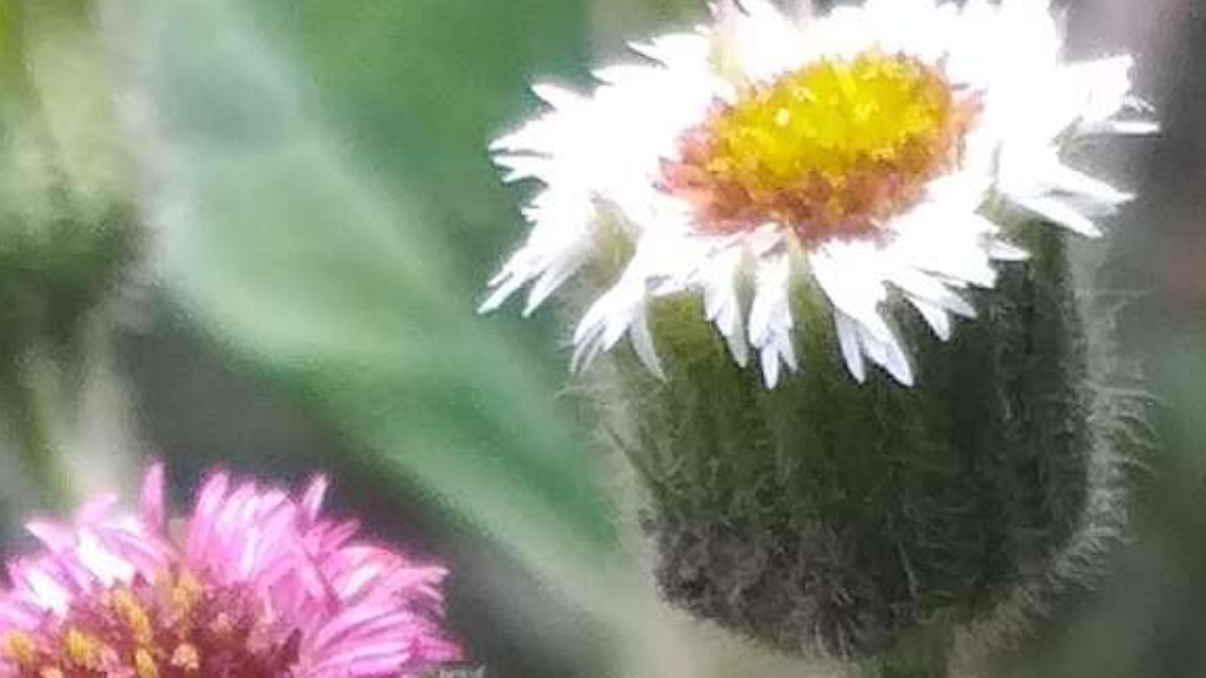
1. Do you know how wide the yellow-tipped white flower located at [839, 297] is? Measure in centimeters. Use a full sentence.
The span of the yellow-tipped white flower located at [839, 297] from edge to edge is 1.1 centimeters.
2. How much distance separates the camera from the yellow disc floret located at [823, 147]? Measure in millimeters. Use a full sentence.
The distance from the camera to the yellow disc floret located at [823, 147] is 109 millimeters.
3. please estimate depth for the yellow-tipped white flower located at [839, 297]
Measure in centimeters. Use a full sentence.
Seen from the camera, the yellow-tipped white flower located at [839, 297] lies at a depth of 10.7 centimeters.
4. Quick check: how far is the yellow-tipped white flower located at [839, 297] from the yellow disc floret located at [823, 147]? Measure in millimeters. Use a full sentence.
The yellow-tipped white flower located at [839, 297] and the yellow disc floret located at [823, 147] are 3 millimeters apart.
